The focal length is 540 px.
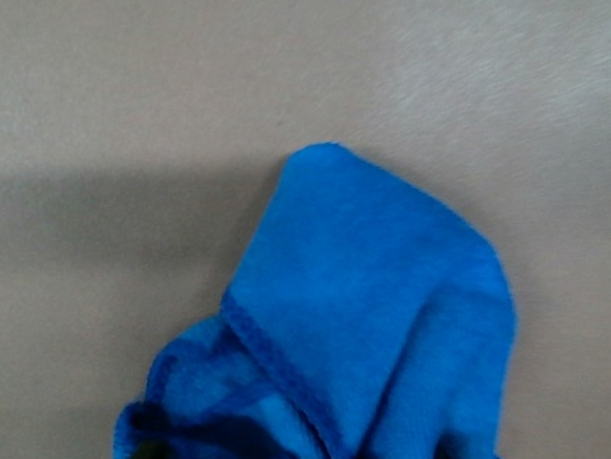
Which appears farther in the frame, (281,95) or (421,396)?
(281,95)

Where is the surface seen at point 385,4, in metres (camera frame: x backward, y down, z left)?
(-0.145, -0.059, -0.021)

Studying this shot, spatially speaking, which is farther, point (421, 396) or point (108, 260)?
point (108, 260)

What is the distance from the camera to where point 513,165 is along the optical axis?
0.15 metres

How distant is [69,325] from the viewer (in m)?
0.17

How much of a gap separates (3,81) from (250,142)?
0.07 m

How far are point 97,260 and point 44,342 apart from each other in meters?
0.03

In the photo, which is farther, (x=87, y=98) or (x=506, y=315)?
(x=87, y=98)

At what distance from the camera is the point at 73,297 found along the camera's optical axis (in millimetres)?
164

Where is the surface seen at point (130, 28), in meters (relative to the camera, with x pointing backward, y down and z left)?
(-0.151, -0.054, 0.047)

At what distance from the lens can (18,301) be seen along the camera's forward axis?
16.5 cm

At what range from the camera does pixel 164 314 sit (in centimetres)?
16.2

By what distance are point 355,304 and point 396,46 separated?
0.233 feet

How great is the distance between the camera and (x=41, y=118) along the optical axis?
0.16m

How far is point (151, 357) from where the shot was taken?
16.5 centimetres

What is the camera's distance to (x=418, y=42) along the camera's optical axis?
14.6cm

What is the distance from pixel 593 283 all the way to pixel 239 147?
0.11 metres

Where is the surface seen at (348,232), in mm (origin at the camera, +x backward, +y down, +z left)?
(-132, 1, -11)

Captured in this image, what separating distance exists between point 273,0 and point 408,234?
0.07 meters

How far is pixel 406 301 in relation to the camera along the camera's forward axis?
0.12 meters

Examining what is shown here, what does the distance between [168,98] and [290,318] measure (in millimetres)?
71
